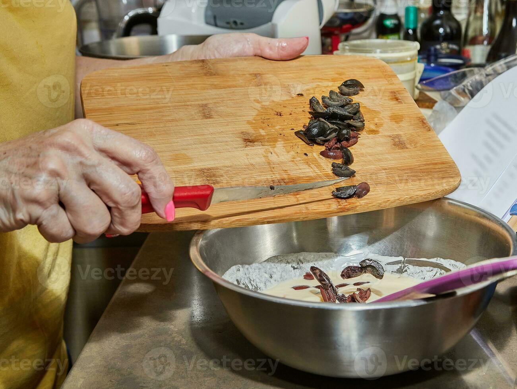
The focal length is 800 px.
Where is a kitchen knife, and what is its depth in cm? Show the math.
Location: (228, 193)
Edge pixels: (142, 203), (345, 178)
Size in the image = sqrt((345 - 142)^2 + (203 - 178)^2) = 205 px
Real size ≈ 16.5 cm
Distance from the camera = focal length * real size / size in the image = 800 * 16.5 / 205 = 64.4 cm
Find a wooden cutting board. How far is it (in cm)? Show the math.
Location: (261, 135)
Edge pixels: (83, 107), (455, 166)
Size in the image = sqrt((455 - 83)^2 + (166 - 107)^2) = 377 px
Real size ≈ 36.3 cm
Distance from the camera = focal length * real size / size in the image = 800 * 36.3 / 377 = 77.0 cm
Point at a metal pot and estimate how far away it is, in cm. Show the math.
Location: (140, 46)
Edge pixels: (79, 51), (208, 36)
Size in the image = sqrt((208 - 79)^2 + (51 - 36)^2) = 130 px
Real size ≈ 18.5 cm
Distance from the camera = focal length * real size / size in the image = 800 * 18.5 / 130 = 113.8 cm
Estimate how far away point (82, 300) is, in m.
1.139
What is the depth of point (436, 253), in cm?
71.2
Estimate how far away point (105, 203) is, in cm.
60.2
